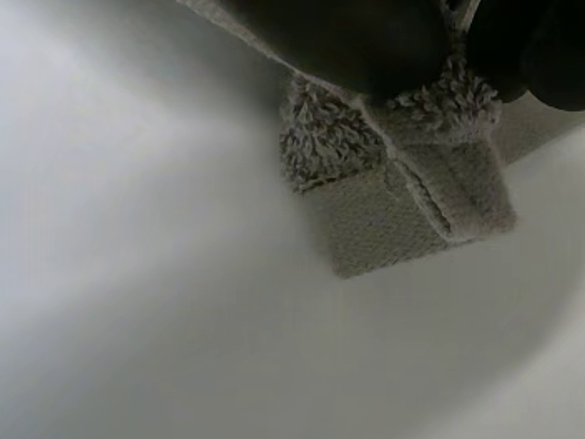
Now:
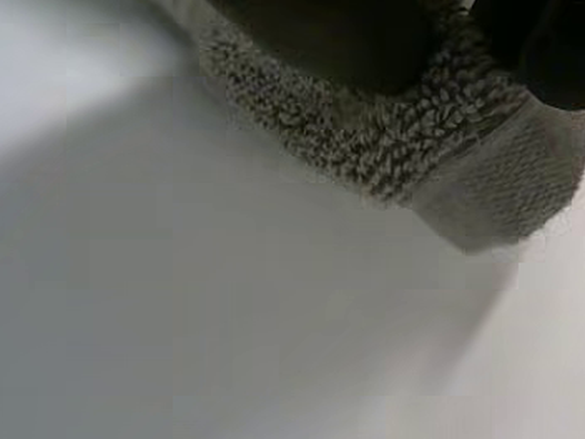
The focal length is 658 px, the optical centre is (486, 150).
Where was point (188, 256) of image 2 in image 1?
out of view
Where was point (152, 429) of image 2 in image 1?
out of view
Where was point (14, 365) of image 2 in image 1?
out of view
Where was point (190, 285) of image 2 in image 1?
out of view
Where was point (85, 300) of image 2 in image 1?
out of view
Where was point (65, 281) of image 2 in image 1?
out of view
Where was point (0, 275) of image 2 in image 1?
out of view
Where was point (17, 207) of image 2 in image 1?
out of view
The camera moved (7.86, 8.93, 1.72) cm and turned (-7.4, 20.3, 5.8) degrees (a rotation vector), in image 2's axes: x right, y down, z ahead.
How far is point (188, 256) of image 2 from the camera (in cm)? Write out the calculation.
Same point in image 1: out of view, so can't triangulate
Estimated depth ≈ 14.9 cm
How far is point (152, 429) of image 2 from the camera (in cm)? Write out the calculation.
Same point in image 1: out of view, so can't triangulate
Estimated depth ≈ 13.5 cm
